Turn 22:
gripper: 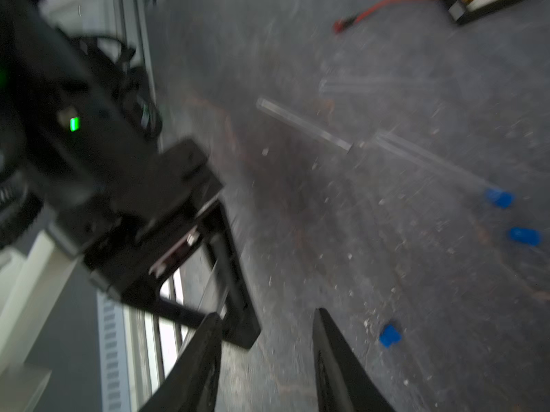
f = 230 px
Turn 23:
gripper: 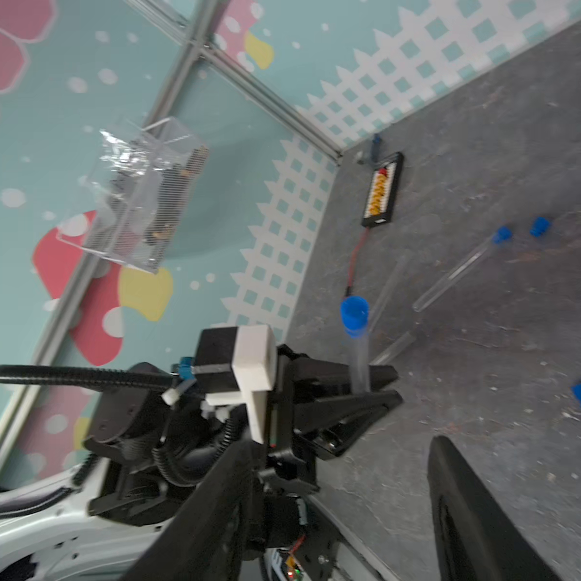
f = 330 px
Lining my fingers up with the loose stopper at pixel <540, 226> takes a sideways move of 23.7 centimeters right.
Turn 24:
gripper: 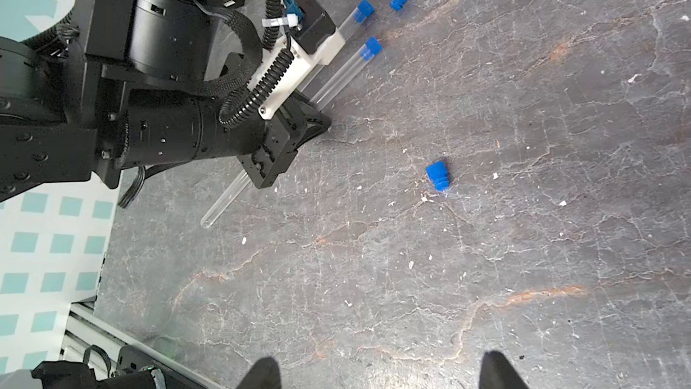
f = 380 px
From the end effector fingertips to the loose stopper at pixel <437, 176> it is 24.1 centimeters.
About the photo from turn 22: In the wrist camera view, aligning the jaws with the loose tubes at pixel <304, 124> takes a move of 5.6 centimeters right and 3.0 centimeters up.
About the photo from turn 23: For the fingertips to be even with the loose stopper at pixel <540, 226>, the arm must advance 30.9 centimeters.
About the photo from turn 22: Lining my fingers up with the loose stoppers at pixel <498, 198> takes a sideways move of 27.4 centimeters right.
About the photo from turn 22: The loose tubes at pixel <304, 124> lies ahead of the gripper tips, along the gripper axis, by 28.3 centimeters.
